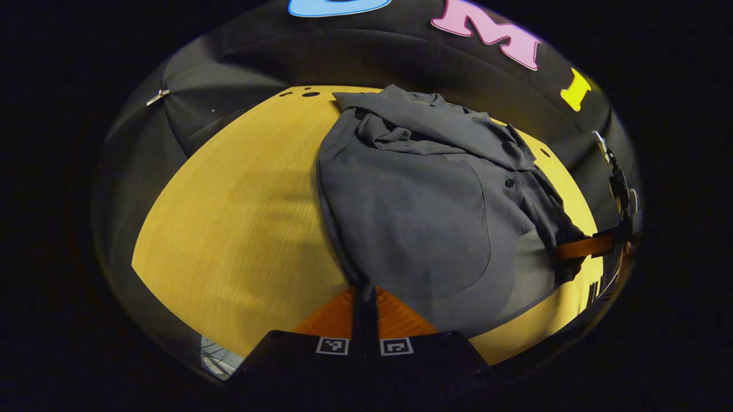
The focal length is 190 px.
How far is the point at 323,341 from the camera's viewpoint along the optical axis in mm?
65

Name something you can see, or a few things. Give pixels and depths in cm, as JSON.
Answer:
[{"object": "dark grey buttoned cloth garment", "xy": [418, 217], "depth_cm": 17.7}, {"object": "yellow wooden tabletop", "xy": [240, 229], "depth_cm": 16.3}]

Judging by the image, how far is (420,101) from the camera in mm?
415

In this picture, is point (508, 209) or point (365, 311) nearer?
point (365, 311)

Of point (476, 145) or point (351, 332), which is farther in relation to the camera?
point (476, 145)

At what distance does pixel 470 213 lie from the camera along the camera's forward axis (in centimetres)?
18.8

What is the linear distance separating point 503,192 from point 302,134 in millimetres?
332

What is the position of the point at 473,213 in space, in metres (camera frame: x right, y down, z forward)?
(0.126, 0.003, 0.188)

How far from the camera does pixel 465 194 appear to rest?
0.20 m

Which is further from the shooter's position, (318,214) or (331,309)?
(318,214)

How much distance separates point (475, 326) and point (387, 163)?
8.93 inches

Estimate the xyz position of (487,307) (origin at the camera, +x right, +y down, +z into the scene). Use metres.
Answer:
(0.115, 0.104, 0.122)

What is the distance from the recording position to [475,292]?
133 millimetres

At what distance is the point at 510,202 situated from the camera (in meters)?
0.19

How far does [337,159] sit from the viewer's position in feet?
0.74

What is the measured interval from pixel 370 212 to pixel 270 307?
13.8cm

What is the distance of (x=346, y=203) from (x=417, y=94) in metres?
0.51

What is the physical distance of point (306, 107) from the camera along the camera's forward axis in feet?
1.16
